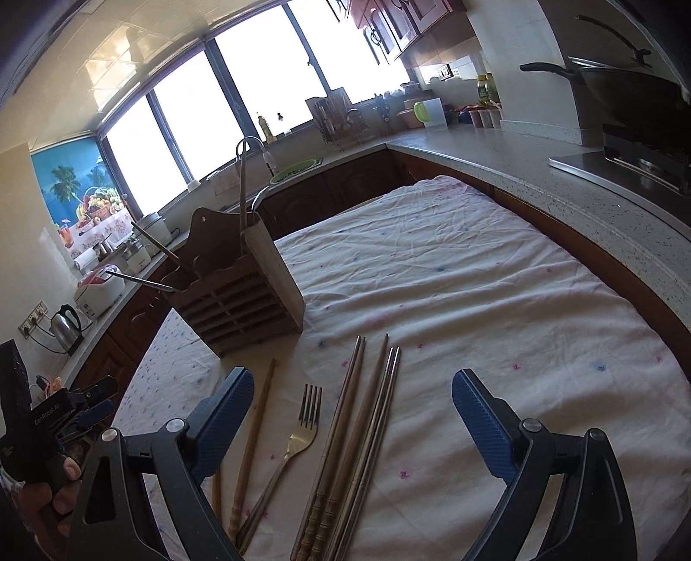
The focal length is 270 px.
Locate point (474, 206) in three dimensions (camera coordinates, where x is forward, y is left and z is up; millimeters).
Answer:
(406, -213, 155)

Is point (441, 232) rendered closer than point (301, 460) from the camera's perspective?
No

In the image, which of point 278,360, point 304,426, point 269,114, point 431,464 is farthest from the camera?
point 269,114

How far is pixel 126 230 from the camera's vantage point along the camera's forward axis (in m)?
1.66

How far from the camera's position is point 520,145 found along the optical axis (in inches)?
18.52

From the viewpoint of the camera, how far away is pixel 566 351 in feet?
0.54

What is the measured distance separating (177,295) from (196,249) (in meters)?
0.07

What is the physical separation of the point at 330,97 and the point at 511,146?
4.279 feet

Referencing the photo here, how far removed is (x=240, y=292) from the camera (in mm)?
286

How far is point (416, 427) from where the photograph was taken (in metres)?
0.18

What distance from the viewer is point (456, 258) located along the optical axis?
318mm

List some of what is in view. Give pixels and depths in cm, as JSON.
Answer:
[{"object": "wooden holder", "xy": [242, 298], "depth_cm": 28.9}, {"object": "cloth-covered tabletop", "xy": [475, 276], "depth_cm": 27.4}, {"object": "fork", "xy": [298, 445], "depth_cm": 19.9}]

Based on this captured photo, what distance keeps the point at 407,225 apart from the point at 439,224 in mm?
60

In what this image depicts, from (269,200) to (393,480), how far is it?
1385 millimetres

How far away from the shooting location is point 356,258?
0.41 meters

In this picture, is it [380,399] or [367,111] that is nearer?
[380,399]

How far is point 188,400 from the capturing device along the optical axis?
29.3cm

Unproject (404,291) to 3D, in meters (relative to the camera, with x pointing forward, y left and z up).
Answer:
(0.304, -0.062, 0.006)
